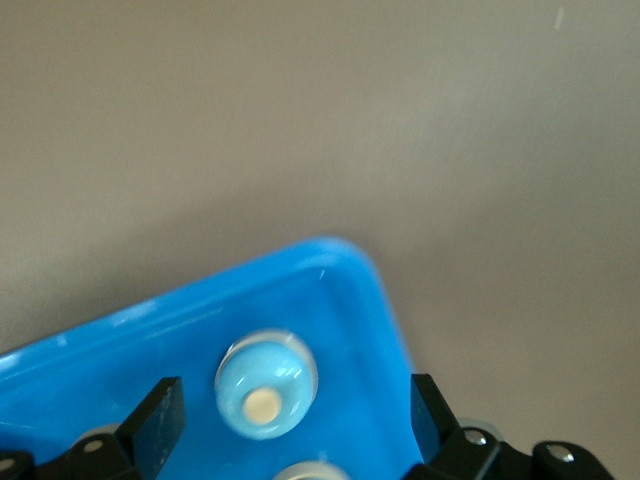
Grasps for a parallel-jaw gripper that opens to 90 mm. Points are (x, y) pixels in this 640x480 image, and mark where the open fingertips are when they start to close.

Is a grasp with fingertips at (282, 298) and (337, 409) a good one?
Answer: No

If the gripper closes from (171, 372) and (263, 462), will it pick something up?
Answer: No

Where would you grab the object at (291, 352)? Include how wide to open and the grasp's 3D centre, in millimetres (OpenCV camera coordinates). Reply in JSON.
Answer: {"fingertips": [[203, 363], [332, 385]], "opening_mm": 86, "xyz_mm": [-35, 88, 255]}

